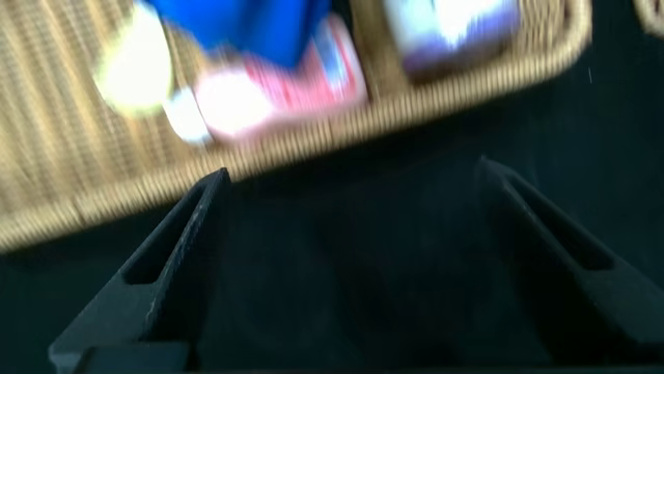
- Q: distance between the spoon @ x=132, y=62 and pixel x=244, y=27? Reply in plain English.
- Estimated: 9.9 centimeters.
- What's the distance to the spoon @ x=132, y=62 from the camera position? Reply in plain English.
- Maybe 21.6 centimeters.
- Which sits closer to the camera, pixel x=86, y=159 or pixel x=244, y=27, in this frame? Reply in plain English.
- The nearer one is pixel x=244, y=27.
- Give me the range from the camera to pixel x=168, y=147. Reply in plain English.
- 22.5 centimeters.
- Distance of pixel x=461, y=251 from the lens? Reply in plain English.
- 23.2 centimeters or so.
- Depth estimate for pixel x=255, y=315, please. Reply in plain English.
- Its depth is about 23.5 centimeters.
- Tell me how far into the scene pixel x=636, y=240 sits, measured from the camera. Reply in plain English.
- The depth is 23.3 centimeters.
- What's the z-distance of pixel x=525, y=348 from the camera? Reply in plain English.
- Its depth is about 23.5 centimeters.
